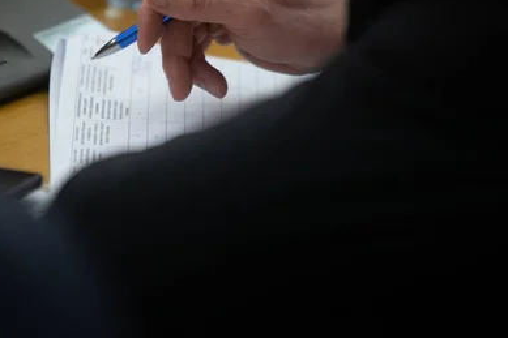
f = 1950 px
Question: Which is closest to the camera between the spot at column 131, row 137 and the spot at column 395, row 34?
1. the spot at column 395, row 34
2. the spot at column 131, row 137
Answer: 1

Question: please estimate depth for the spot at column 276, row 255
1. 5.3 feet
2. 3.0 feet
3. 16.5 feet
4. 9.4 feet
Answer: 2

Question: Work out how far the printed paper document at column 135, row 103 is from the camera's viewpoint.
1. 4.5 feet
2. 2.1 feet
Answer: 1

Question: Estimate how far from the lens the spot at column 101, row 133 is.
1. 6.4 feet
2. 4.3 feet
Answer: 2

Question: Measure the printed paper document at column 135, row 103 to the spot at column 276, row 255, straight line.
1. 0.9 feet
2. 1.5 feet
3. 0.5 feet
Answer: 2

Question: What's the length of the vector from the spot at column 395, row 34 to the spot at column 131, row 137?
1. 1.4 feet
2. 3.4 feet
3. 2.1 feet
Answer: 1

